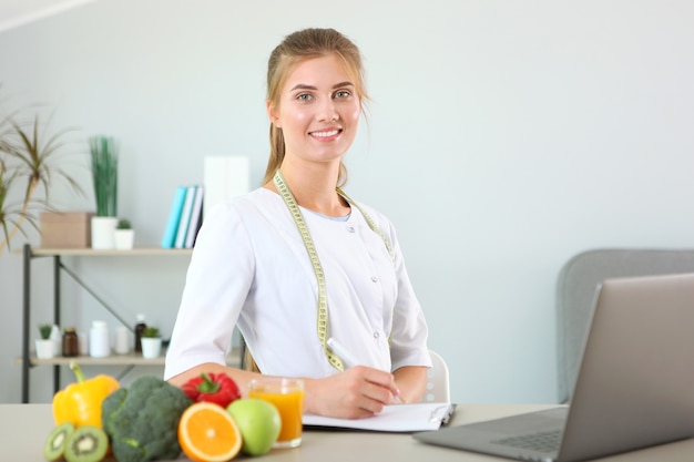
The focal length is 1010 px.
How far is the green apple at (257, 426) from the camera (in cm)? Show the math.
Edges: (253, 398), (253, 456)
Physical size ~ 7.6 cm
Size in pixels = 456 - 398 = 58 px
Distance = focal length * physical size / size in pixels = 1010 * 7.6 / 58 = 132.3 cm
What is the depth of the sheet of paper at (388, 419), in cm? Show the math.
Edges: (302, 424), (449, 415)
Physical size ~ 22.7 cm
Size in pixels = sqrt((449 - 302)**2 + (424 - 415)**2) = 147 px
Distance = focal length * physical size / size in pixels = 1010 * 22.7 / 147 = 156.0 cm
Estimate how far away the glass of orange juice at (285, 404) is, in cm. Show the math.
Edges: (276, 379), (276, 447)
Physical size ~ 9.5 cm
Size in pixels = 447 - 379 = 68 px
Distance = focal length * physical size / size in pixels = 1010 * 9.5 / 68 = 141.1 cm
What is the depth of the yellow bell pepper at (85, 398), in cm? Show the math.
Edges: (80, 368), (56, 425)
Physical size ~ 8.3 cm
Size in pixels = sqrt((80 - 56)**2 + (425 - 368)**2) = 62 px
Distance = focal length * physical size / size in pixels = 1010 * 8.3 / 62 = 135.2 cm
